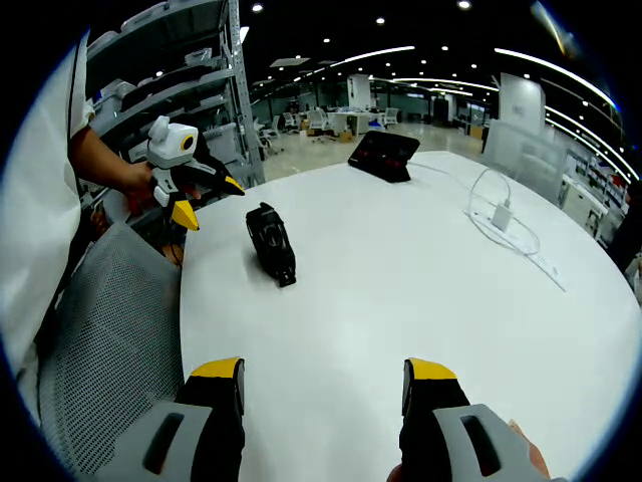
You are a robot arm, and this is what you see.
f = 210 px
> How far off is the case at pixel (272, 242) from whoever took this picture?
26.5 centimeters
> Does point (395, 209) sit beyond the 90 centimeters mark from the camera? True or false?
false
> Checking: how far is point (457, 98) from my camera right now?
371.5 centimeters
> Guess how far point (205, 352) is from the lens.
20.4 centimeters
